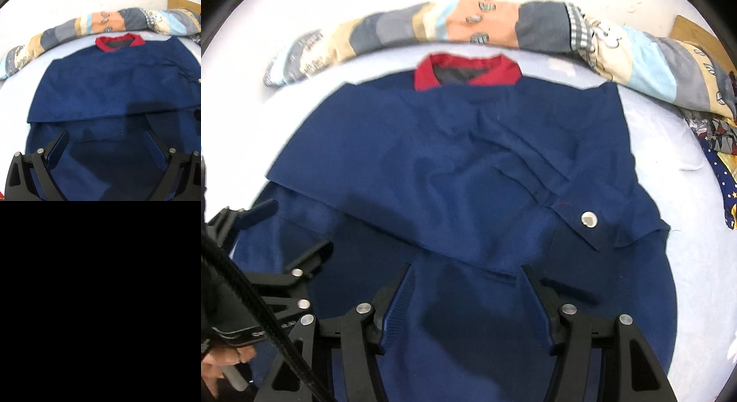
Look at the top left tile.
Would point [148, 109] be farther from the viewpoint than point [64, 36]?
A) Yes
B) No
B
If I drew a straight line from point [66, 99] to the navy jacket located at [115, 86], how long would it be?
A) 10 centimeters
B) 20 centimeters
A
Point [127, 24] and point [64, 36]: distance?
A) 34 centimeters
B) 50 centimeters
A
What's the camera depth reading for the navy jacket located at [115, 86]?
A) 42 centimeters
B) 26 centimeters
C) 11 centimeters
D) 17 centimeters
D
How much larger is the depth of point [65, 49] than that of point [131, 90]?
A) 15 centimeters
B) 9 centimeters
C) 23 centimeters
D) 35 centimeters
C
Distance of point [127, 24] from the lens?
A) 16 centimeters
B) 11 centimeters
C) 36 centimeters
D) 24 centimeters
C
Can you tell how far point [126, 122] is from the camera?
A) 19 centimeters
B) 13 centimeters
B
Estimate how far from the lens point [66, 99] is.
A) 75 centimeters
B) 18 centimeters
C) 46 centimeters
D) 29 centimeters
B
